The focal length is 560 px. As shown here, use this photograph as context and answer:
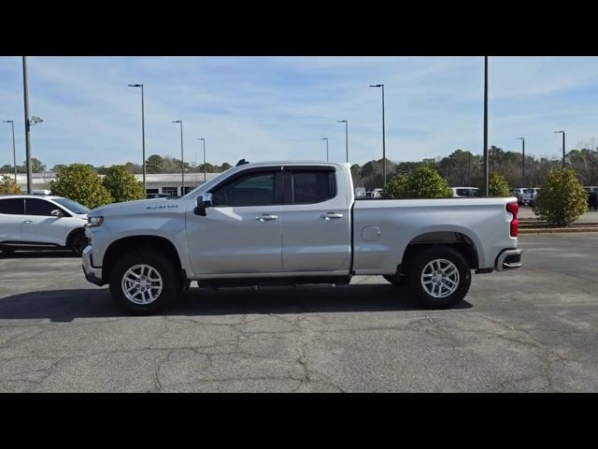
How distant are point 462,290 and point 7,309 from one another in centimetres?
628

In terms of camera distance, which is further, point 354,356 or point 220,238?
point 220,238

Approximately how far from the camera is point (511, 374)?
4.85 m

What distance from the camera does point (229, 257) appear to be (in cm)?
718

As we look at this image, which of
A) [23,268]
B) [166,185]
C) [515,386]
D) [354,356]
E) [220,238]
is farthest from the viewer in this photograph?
[166,185]

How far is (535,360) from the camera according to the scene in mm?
5238

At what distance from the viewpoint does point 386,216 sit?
7336mm

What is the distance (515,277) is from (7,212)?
40.4 ft

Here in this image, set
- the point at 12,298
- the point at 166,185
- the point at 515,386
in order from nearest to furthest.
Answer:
the point at 515,386 < the point at 12,298 < the point at 166,185

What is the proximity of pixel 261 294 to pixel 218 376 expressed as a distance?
384 centimetres

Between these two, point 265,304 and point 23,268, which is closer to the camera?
point 265,304

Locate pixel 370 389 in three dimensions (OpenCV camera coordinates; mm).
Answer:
(578, 1334, 4508)

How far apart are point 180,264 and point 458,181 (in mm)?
76348

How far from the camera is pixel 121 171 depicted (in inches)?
998

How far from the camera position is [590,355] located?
211 inches

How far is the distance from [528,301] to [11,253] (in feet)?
44.3

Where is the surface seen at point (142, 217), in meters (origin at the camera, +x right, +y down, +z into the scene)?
(-2.00, -0.09, 7.12)

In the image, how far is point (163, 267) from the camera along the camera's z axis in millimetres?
7125

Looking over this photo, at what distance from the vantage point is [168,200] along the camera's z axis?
7.31m

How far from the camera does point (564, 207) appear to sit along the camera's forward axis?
21047 mm

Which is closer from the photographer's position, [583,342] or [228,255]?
[583,342]

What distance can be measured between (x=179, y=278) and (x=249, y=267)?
0.94 metres

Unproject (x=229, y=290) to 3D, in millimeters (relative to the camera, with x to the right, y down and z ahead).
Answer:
(-1134, 1073, 9078)
